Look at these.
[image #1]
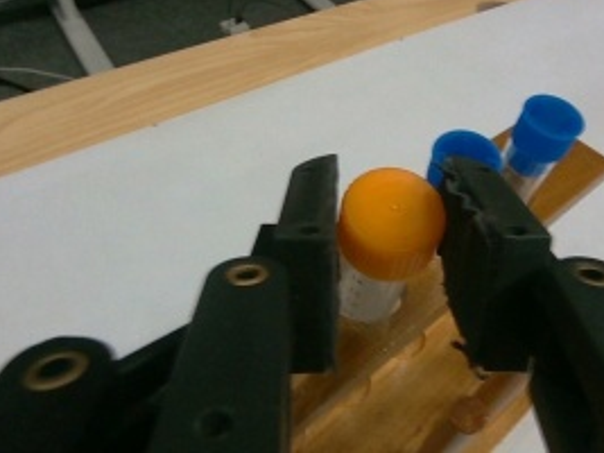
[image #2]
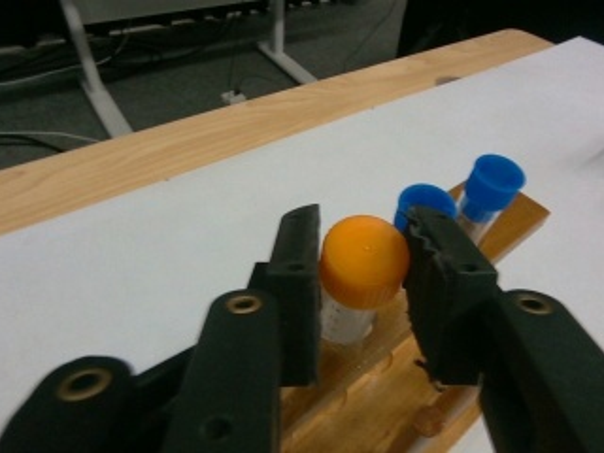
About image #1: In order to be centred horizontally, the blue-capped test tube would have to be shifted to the left.
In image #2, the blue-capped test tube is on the right.
